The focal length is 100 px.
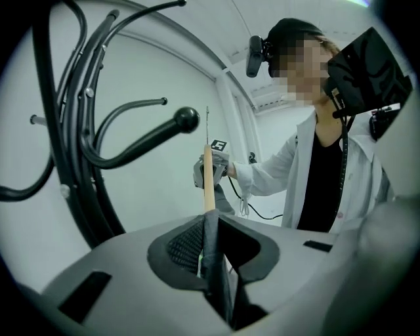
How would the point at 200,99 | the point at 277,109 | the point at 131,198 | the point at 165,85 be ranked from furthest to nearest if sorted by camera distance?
1. the point at 277,109
2. the point at 200,99
3. the point at 165,85
4. the point at 131,198

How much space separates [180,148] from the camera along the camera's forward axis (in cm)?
76.8

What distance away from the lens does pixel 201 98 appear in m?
1.078

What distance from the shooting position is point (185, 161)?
800mm

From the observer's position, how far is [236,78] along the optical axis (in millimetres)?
1643

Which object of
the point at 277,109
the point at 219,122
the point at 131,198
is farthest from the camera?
the point at 277,109

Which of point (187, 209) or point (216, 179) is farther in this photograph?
point (187, 209)

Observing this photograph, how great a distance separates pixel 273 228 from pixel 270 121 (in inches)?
176.22

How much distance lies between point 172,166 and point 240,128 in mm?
1308

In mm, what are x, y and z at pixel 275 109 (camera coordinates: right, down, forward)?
(2494, -2256, 3083)

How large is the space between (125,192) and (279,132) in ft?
14.730

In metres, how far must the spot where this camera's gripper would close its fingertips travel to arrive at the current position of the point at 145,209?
0.579

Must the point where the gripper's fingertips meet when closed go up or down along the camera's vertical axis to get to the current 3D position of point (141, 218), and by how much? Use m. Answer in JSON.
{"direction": "down", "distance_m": 0.236}

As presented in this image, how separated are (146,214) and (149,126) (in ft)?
1.824

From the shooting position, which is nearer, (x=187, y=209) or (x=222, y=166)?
(x=222, y=166)

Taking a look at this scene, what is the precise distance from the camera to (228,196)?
135.4cm

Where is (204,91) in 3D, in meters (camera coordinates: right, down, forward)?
(-0.081, -1.035, 1.147)

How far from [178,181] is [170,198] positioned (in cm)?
14.2

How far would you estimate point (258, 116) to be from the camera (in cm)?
357.7

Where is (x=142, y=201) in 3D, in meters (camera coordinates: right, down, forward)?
(-0.391, 0.195, 0.486)

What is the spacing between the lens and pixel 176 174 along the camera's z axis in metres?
0.708

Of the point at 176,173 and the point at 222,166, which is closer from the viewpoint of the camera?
the point at 222,166

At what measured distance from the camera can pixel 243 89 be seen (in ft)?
6.805

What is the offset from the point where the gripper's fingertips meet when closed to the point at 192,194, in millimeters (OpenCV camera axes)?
(-159, 174, 706)

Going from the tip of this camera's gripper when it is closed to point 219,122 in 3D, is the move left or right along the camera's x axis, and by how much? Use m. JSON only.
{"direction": "right", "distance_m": 0.124}

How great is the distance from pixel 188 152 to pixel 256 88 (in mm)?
3228

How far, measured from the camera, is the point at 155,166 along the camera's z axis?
0.583 meters
